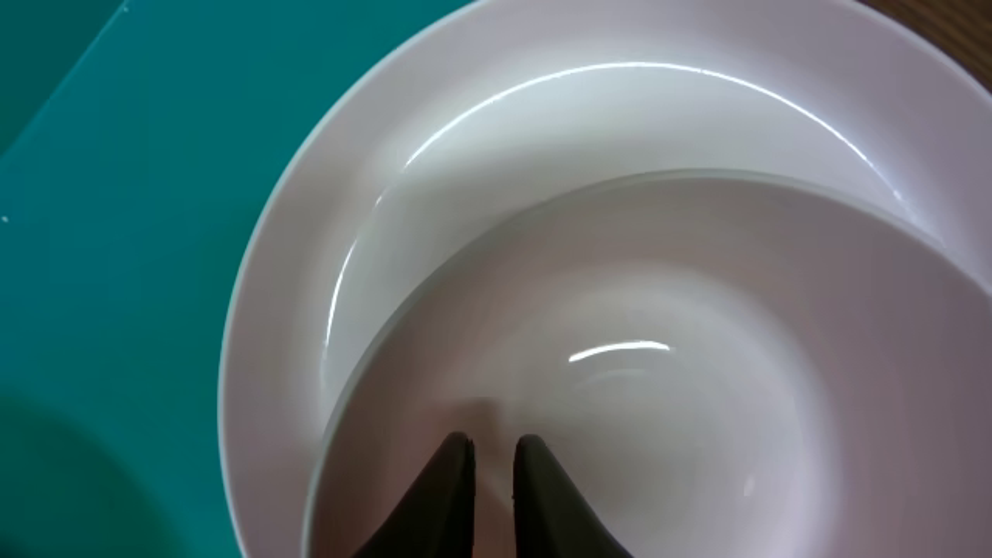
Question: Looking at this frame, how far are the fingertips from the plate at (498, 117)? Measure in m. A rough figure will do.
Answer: 0.08 metres

